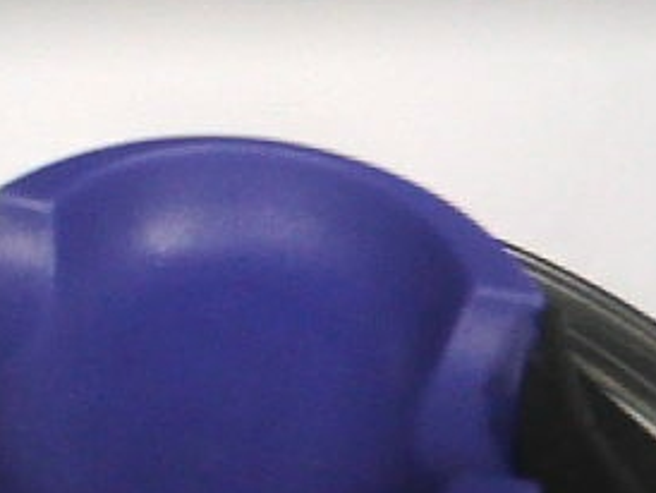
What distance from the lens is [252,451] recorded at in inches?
4.59

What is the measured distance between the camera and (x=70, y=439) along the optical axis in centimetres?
11.1

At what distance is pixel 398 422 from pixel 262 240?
2.5 cm

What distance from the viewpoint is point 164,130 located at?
0.396m

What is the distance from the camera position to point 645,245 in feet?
1.548

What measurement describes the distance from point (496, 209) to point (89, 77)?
6.31 inches

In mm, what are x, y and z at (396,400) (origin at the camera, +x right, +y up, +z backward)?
(6, -15, -118)

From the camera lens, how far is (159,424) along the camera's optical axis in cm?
11.6

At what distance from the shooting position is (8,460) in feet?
0.343

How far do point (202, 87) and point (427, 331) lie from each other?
28.5 centimetres

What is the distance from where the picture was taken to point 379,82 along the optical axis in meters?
0.413

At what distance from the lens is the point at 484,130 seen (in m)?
0.432

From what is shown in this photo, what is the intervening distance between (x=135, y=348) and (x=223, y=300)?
1.1 centimetres

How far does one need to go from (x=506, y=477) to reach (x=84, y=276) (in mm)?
44

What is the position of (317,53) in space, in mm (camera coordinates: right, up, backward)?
(-3, 66, -402)

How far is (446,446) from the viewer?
11.3 cm

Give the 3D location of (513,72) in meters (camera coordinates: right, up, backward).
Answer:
(0.067, 0.062, -0.427)

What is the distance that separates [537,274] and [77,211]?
0.083 m
